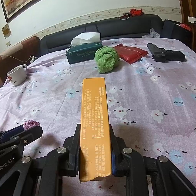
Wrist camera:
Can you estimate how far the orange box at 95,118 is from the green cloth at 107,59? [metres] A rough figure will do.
0.24 m
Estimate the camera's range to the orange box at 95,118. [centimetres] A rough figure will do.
10 cm
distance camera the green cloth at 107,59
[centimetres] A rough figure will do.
30 cm
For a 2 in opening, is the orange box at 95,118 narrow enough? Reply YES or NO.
YES
